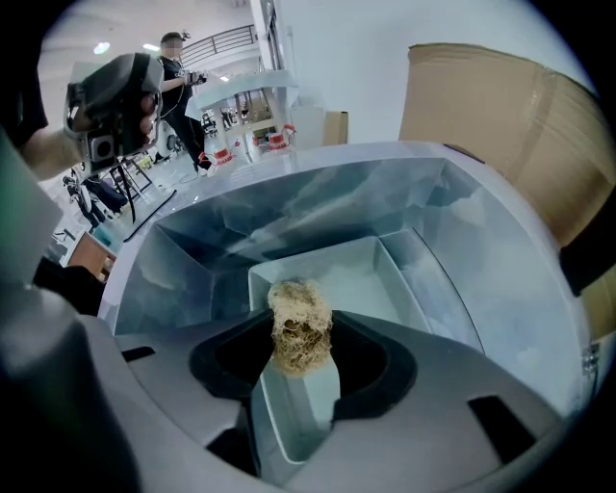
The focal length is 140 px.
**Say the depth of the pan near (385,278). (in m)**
approx. 0.162 meters

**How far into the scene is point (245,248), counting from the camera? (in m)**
approx. 0.166 meters

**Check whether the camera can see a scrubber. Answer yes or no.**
yes

